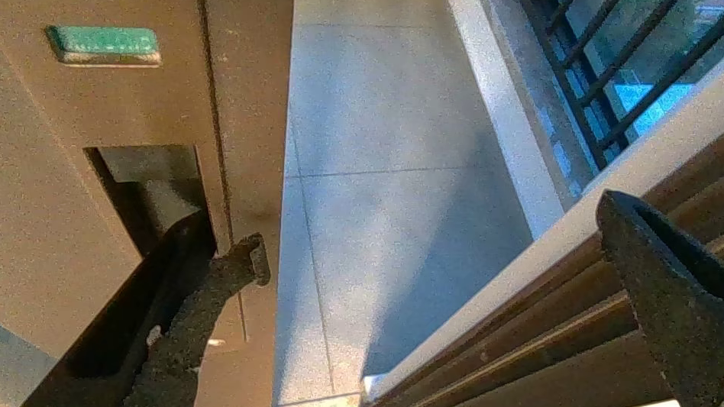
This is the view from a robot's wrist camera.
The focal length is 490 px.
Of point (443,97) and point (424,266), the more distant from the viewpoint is point (443,97).
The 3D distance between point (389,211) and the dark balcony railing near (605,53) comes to 0.70 meters.
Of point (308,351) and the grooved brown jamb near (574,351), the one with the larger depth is point (308,351).
